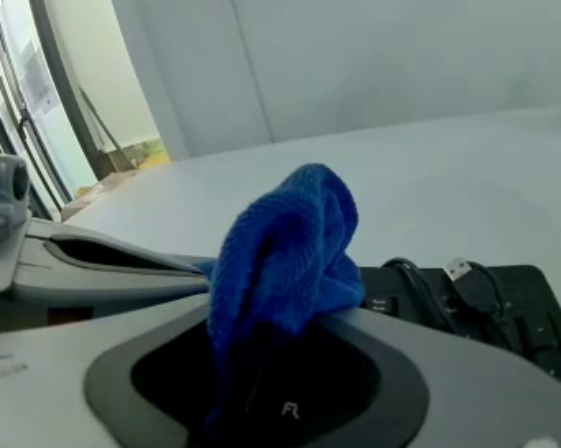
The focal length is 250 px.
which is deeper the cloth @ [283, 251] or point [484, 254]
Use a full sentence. Of the cloth @ [283, 251] and point [484, 254], the more distant from the viewpoint is point [484, 254].
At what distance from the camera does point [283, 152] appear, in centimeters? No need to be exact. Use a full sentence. From the lens, point [283, 152] is about 46 cm away.
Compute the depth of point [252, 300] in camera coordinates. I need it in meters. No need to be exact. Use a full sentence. In camera coordinates, point [252, 300] has a depth of 0.08 m.
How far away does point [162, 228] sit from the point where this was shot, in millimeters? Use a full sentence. Along the camera's viewing axis, point [162, 228] is 338 mm out.
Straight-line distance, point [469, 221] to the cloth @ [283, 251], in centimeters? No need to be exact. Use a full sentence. A straight line from point [469, 221] to the cloth @ [283, 251] would be 20 cm long.
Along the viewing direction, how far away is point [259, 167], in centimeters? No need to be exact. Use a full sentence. The range from the camera to point [259, 167] is 43 cm.
